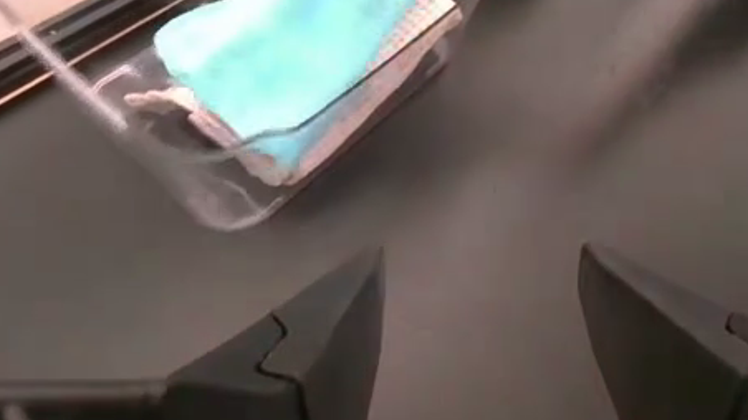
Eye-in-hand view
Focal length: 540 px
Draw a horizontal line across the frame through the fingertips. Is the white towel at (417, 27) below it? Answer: no
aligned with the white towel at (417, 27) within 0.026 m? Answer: no
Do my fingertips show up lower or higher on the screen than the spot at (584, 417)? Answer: higher
